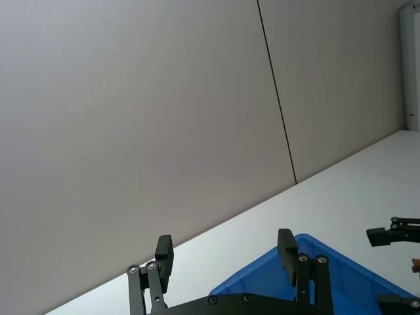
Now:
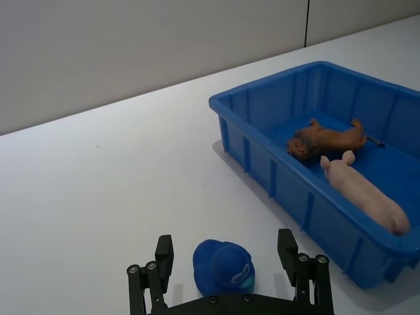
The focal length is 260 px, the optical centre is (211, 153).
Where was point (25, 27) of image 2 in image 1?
[59, 228]
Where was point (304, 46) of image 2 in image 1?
[296, 183]
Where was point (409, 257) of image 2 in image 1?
out of view
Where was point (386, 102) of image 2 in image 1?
[365, 284]
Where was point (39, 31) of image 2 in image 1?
[69, 228]
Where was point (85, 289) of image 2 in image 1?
out of view
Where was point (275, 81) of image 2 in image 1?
[265, 265]
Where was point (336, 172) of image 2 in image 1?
out of view
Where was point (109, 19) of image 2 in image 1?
[125, 205]
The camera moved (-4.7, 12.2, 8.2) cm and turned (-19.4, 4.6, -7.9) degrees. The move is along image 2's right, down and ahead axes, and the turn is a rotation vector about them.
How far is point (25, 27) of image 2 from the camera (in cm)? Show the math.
Match in image 1: (59, 228)
Lens distortion: small
Corrected for the turn = (59, 228) rotated by (19.4, -4.6, 7.9) degrees = (31, 116)
Parallax in y = 116 - 27 = 89 px
Pixels from centre = 116 - 153 = -37 px
Depth = (focal length × move down - pixels from centre × move ahead) / parallax = (260 × 12.2 - (-37) × 8.2) / 89 = (3172 - (-303.4)) / 89 = 3475.4 / 89 = 39.0 cm
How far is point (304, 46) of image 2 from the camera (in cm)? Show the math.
Match in image 1: (296, 183)
Lens distortion: small
Corrected for the turn = (296, 183) rotated by (19.4, -4.6, 7.9) degrees = (275, 104)
Parallax in y = 104 - 46 = 58 px
Pixels from centre = 104 - 153 = -49 px
Depth = (focal length × move down - pixels from centre × move ahead) / parallax = (260 × 12.2 - (-49) × 8.2) / 58 = (3172 - (-401.8)) / 58 = 3573.8 / 58 = 61.6 cm
